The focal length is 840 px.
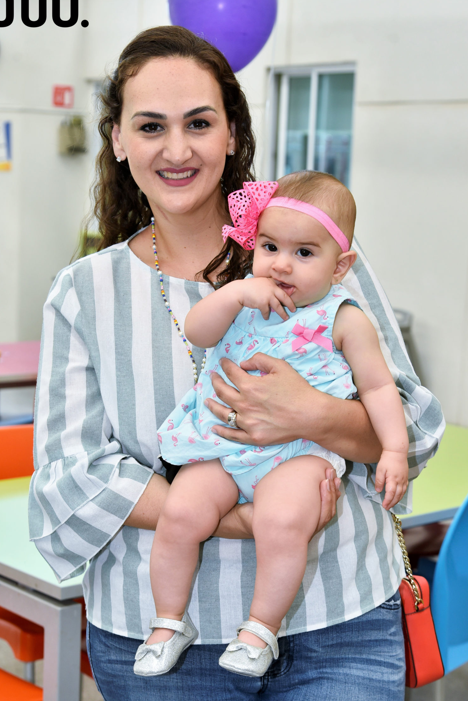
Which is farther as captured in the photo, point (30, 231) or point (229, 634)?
point (30, 231)

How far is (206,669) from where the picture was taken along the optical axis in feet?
4.39

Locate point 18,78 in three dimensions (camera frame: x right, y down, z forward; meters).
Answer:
(-1.90, -2.39, 7.38)

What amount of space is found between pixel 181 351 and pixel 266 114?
16.1ft

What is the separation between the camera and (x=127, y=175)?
1.59m

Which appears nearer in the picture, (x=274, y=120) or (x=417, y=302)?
(x=417, y=302)

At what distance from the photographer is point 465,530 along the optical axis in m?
2.23

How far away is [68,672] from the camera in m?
1.92

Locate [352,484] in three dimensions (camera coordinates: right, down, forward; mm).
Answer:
(203, 229, 1423)

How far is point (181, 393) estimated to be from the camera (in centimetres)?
146

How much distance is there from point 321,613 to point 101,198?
33.9 inches

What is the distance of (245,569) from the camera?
136 centimetres

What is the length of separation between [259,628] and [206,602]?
13 cm

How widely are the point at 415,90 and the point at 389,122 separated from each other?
27cm

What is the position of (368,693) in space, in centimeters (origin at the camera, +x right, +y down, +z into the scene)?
(21, 54, 130)

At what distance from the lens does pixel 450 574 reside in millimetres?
2225

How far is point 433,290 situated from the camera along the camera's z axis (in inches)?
202

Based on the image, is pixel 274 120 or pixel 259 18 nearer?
pixel 259 18

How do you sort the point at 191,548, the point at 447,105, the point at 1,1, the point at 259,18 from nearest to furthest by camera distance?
the point at 191,548 → the point at 259,18 → the point at 447,105 → the point at 1,1

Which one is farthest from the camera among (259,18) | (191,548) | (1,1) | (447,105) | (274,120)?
(1,1)

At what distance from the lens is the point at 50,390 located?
1.38 meters

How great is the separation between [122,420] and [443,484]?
1.79 m

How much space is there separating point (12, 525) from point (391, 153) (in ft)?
12.4
